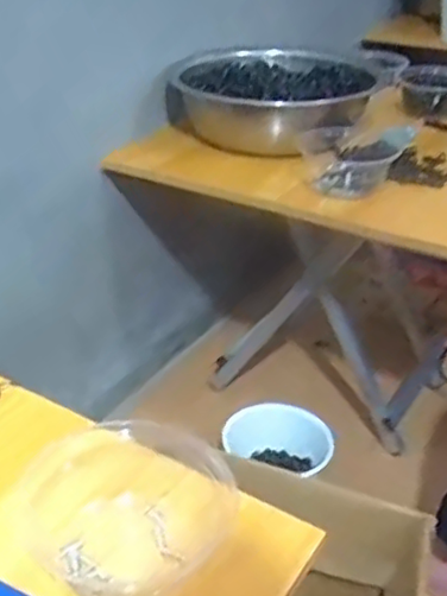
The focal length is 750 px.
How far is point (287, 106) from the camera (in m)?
1.145
